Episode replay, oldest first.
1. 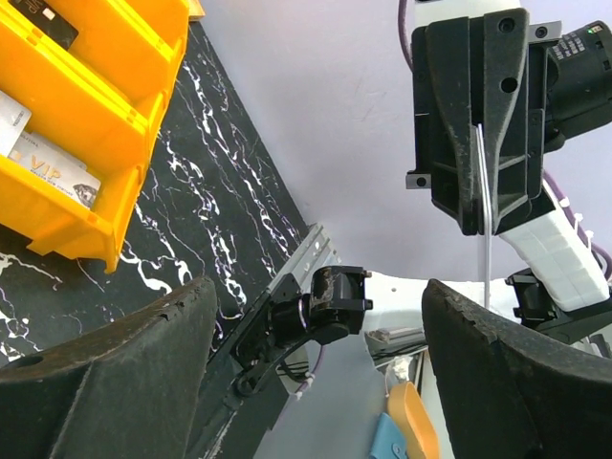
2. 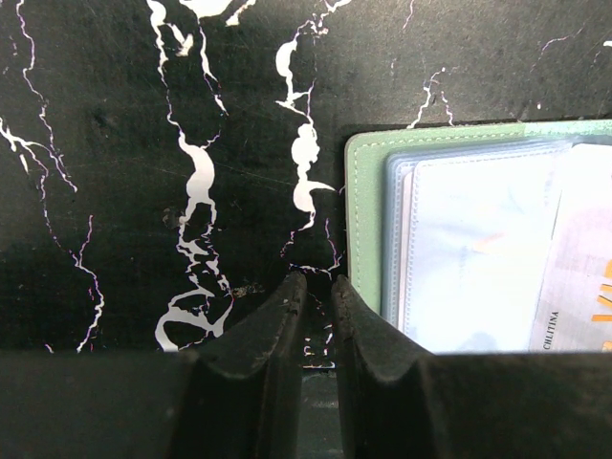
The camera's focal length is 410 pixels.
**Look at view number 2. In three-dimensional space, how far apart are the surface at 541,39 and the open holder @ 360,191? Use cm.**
7.0 centimetres

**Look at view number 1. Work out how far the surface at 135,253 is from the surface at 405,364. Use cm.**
68.2 centimetres

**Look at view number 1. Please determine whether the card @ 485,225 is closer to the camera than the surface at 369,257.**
yep

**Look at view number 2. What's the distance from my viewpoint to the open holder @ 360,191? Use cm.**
13.4 centimetres

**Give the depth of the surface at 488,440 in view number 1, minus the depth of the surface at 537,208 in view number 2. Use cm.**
-4.4 centimetres

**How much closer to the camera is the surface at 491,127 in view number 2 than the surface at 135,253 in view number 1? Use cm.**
30.4 centimetres

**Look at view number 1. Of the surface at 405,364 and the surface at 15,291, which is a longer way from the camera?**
the surface at 405,364

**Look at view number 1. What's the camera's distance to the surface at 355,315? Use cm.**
49.5 centimetres

